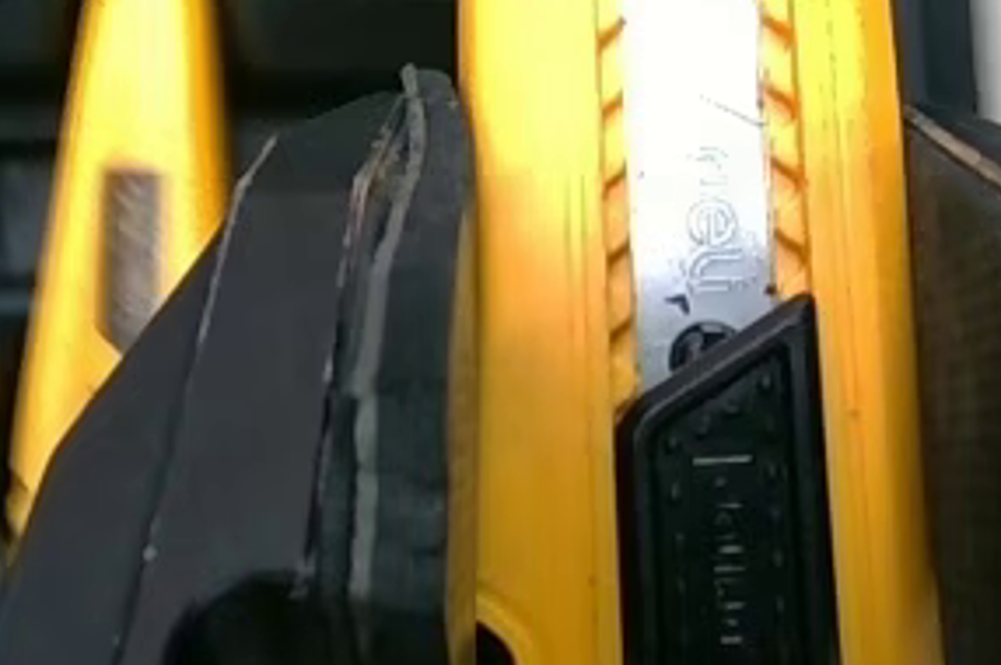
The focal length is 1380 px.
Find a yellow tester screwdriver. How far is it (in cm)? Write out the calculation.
Position in the image: (127, 110)
Edge pixels: (66, 94), (222, 119)
Size in pixels = √((222 - 66)² + (119 - 94)²) = 158 px
True size ≈ 1.3 cm
Depth = focal length · true size / size in pixels = 1380 · 1.3 / 158 = 11.4 cm
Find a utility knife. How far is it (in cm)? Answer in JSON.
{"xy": [673, 138], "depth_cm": 9.6}
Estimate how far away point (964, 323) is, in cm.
8.2
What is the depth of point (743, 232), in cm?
9.4
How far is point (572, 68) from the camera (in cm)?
9.5
